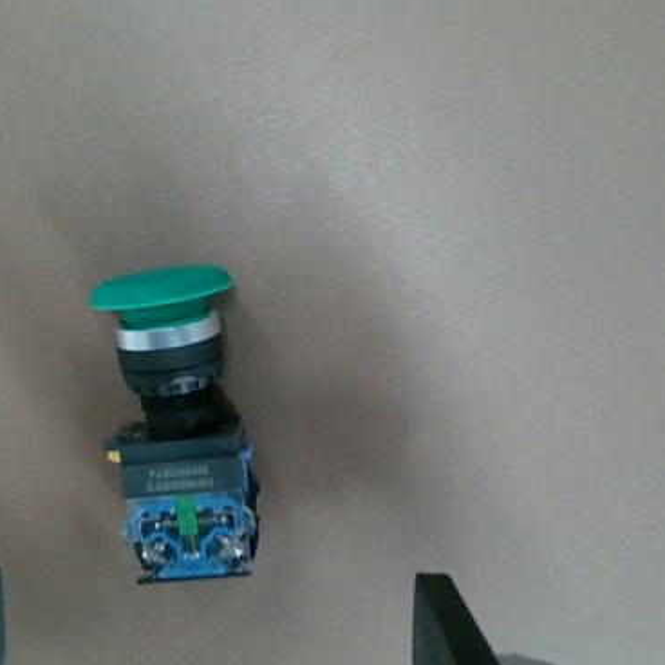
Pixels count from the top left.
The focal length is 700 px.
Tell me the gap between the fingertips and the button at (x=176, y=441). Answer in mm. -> ~41 mm
